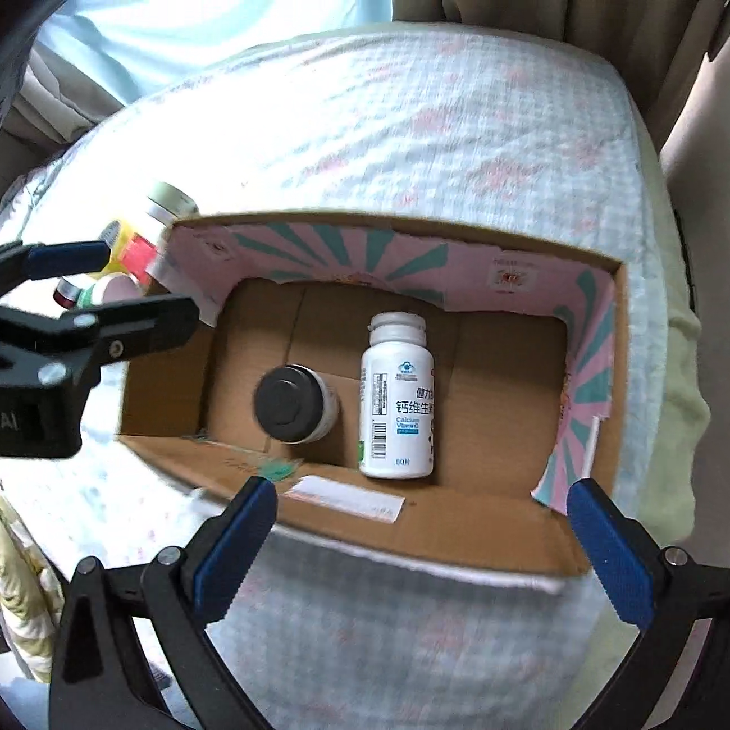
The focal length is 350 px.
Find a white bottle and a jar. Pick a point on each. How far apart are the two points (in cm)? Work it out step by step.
White bottle: pixel (398, 396), depth ≈ 22.7 cm
Jar: pixel (296, 404), depth ≈ 23.5 cm
Gap across the image ≈ 7.3 cm
Depth gap = 23.5 - 22.7 = 0.8 cm
Straight-line distance = sqrt(gap across the image^2 + depth gap^2) = sqrt(7.3^2 + 0.8^2) = 7.3 cm
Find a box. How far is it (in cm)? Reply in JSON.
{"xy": [430, 534], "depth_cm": 16.9}
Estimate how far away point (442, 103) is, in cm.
32.1
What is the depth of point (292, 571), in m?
0.265
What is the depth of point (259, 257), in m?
0.256
